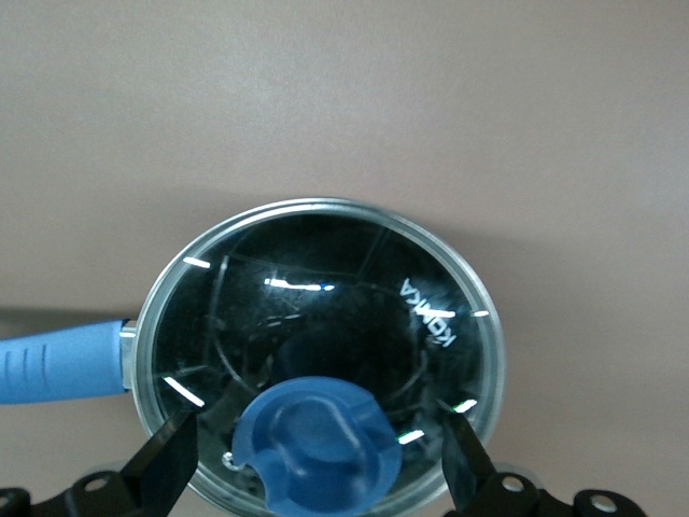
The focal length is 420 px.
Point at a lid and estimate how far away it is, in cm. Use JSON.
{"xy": [305, 288], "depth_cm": 21.0}
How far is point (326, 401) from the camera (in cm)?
14.6
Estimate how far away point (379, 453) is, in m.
0.149
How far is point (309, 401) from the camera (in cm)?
14.7
